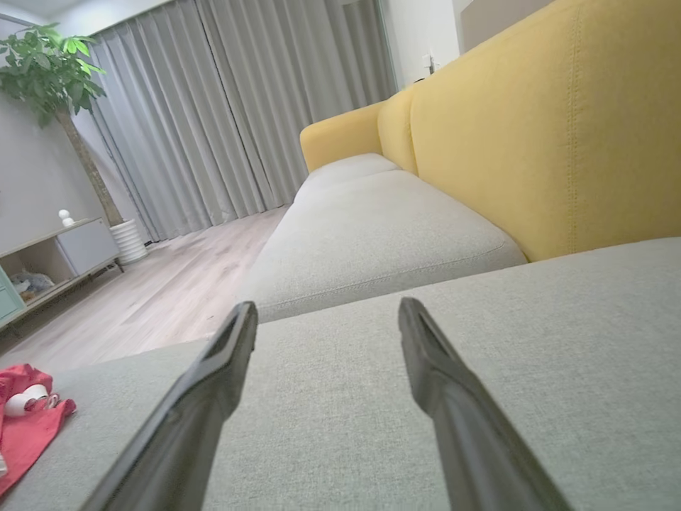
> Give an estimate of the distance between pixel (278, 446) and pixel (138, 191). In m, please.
4.156 m
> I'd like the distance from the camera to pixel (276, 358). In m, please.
0.359 m
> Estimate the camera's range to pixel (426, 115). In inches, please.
48.3 in
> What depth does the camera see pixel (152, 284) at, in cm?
230.0 cm
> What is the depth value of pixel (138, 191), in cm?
371.8 cm
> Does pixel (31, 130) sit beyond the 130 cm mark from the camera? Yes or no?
Yes
